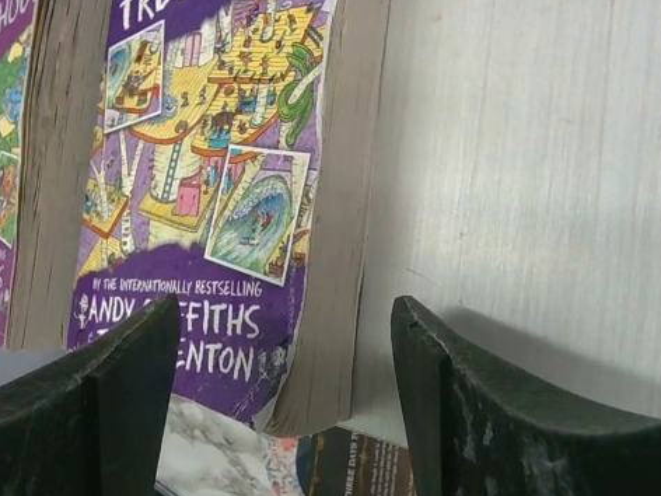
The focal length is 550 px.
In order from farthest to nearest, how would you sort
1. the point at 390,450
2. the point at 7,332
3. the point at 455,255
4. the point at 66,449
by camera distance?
the point at 390,450, the point at 7,332, the point at 455,255, the point at 66,449

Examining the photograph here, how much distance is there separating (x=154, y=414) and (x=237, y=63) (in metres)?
0.117

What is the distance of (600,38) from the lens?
14.1cm

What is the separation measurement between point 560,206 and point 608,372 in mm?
42

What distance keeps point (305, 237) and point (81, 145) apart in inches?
5.30

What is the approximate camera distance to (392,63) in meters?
0.173

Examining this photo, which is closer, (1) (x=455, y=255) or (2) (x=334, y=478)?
(1) (x=455, y=255)

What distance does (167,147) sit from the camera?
7.91 inches

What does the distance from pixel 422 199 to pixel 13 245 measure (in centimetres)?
17.2

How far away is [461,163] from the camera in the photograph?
0.519 ft

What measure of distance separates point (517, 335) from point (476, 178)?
4.4cm

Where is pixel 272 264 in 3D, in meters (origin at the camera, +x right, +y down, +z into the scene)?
(-0.017, 0.005, 0.164)

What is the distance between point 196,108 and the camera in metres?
0.193

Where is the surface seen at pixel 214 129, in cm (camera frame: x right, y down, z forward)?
(-4.0, -4.1, 18.6)

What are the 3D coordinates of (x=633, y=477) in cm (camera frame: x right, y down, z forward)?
(2.3, 1.8, 4.3)

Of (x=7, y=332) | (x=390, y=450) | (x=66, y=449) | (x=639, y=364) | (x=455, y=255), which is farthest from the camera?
(x=390, y=450)

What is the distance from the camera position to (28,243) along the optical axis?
8.80 inches

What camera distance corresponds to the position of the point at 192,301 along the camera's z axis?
18.3 cm

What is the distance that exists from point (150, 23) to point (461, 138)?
0.136 m

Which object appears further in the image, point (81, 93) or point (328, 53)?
point (81, 93)

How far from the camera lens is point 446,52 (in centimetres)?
16.4

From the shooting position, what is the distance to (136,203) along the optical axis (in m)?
0.208

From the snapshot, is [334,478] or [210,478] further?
[210,478]
